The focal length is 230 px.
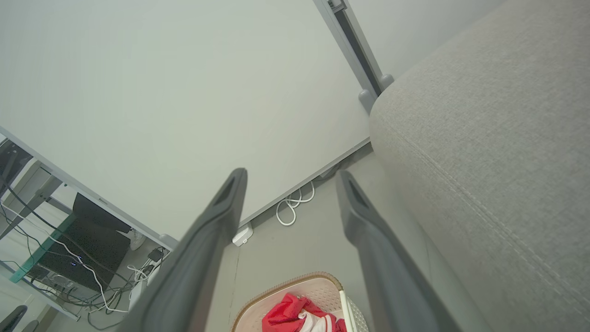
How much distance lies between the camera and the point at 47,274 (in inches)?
53.03

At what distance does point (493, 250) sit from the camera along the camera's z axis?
18.4cm

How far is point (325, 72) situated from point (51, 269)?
198.3 centimetres

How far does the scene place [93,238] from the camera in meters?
1.638

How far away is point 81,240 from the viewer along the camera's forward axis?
1557 mm

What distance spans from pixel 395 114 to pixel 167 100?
626mm

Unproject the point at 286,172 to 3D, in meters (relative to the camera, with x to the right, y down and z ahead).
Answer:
(-0.021, 0.027, 0.839)

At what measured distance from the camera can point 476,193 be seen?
204 millimetres

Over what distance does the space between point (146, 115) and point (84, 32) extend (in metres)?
0.248

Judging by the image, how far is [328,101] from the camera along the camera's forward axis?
719 mm

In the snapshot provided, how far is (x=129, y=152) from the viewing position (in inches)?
28.67

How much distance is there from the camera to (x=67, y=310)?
1540 millimetres

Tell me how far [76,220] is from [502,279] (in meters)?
2.287

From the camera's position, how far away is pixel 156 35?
0.574 m

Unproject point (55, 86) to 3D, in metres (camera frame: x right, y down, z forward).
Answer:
(-0.672, -0.222, 0.603)

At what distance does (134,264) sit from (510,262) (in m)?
1.971

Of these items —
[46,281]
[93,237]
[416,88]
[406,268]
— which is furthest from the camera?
[93,237]

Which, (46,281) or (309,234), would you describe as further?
(46,281)

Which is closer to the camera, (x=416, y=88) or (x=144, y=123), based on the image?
(x=416, y=88)

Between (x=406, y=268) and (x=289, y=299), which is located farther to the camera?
(x=289, y=299)

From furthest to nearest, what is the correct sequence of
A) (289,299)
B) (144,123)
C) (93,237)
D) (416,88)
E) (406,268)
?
1. (93,237)
2. (144,123)
3. (289,299)
4. (416,88)
5. (406,268)

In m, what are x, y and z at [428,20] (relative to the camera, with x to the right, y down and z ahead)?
(0.392, -0.414, 0.624)

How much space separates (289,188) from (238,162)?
224 mm
